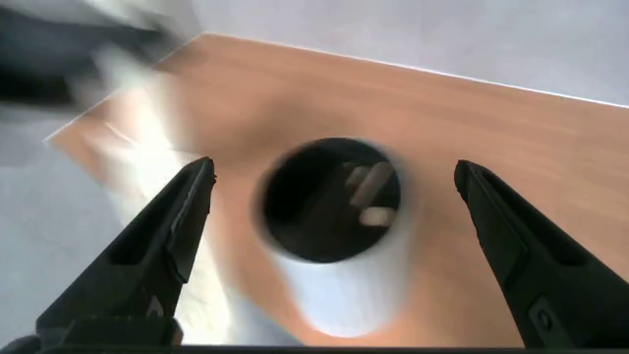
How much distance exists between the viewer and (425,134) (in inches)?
24.81

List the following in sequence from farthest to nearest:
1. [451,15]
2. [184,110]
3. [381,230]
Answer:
[184,110], [451,15], [381,230]

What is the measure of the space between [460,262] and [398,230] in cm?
21.7

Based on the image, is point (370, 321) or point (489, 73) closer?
point (370, 321)

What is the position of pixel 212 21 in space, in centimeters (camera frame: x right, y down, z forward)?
(-34.6, -52.7, 107.6)

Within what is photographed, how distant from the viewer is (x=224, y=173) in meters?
0.658

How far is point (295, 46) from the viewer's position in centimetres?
92.9

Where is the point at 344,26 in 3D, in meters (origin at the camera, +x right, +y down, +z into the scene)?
(0.074, -0.367, 0.775)

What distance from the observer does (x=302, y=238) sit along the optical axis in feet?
0.932

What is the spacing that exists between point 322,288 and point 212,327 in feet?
0.852

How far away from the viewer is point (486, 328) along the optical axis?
0.386m

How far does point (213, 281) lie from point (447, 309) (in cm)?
34.3

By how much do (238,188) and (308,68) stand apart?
0.431 m

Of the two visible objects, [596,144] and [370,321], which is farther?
[596,144]

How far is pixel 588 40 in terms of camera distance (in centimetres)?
51.9

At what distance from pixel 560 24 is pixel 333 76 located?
0.481 metres

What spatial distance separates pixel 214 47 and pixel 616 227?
1137mm

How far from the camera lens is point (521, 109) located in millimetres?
613

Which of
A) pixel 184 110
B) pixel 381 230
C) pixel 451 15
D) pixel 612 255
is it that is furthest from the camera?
pixel 184 110

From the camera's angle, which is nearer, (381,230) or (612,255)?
(381,230)

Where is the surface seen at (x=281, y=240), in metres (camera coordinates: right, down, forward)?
(-0.029, 0.058, 0.286)

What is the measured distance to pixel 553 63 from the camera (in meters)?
0.569

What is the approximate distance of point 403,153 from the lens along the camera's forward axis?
0.605 metres
